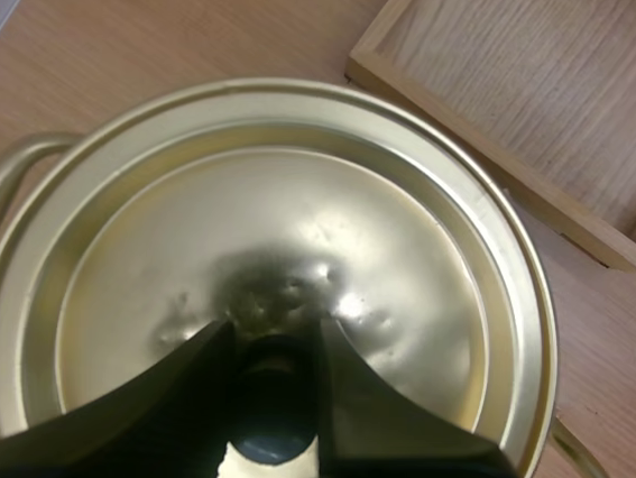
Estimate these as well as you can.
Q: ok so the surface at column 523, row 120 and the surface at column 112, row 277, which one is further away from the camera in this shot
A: surface at column 523, row 120
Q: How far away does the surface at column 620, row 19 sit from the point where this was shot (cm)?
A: 19.7
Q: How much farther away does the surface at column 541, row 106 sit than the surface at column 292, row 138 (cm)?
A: 6.3
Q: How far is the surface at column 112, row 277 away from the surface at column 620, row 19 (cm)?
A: 24.2
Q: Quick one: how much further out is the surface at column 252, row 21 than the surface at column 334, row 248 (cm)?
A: 7.0
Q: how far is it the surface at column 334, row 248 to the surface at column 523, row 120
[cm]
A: 12.3
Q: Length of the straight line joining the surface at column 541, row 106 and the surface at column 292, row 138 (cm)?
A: 13.2
